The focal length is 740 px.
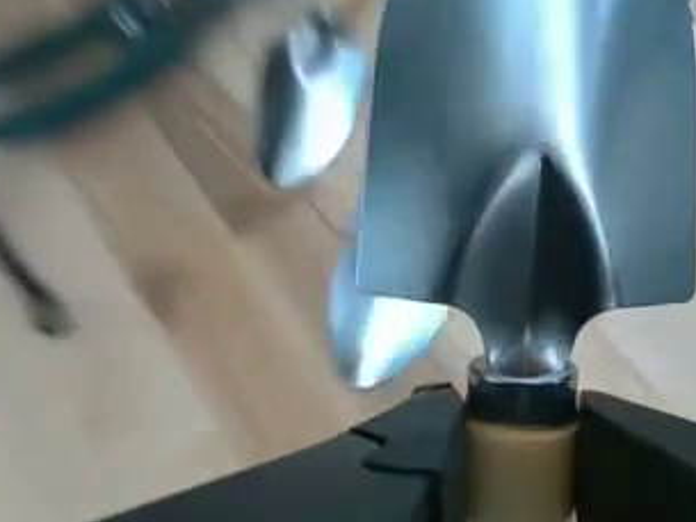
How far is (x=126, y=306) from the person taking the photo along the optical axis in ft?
0.995

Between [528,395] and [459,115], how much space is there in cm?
3.9

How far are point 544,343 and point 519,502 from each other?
0.072 ft

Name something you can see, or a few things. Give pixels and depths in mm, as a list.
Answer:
- trowel (530, 112): 99 mm

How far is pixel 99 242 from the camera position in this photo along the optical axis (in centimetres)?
31.8

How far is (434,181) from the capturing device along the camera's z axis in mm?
103

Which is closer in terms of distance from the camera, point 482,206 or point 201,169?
point 482,206

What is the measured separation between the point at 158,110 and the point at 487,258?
267 millimetres

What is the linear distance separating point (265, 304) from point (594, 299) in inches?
8.00

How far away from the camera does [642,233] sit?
0.099m

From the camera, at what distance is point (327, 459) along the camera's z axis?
7.0cm

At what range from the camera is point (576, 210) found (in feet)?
0.323

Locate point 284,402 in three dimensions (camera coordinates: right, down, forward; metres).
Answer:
(-0.023, 0.052, 0.274)

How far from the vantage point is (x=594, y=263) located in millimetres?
99

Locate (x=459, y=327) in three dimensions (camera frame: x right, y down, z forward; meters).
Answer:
(0.042, 0.025, 0.273)

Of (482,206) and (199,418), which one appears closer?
(482,206)

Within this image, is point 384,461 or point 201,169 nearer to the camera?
point 384,461

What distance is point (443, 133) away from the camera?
10.2cm
